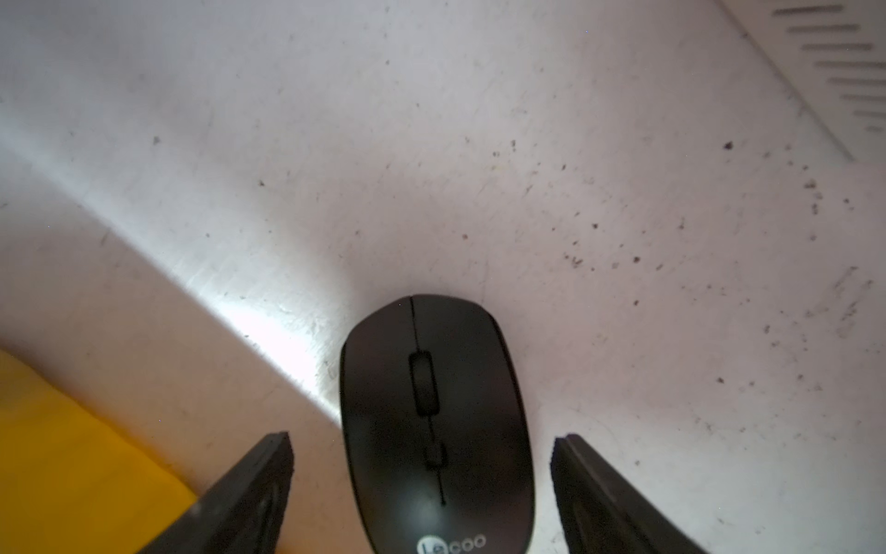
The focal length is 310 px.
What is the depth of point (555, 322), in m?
0.114
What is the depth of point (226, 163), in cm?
10.3
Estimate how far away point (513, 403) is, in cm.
9.6
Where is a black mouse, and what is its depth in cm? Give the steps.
Position in the image: (436, 422)
Edge pixels: (345, 443), (524, 415)
Size in the image = √((524 − 345)² + (443 − 415)²) = 181 px
Actual size ≈ 5.5 cm
Depth = focal length × actual size ÷ size in the image = 310 × 5.5 ÷ 181 = 9.4 cm
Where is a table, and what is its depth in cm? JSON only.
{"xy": [479, 143], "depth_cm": 10.3}
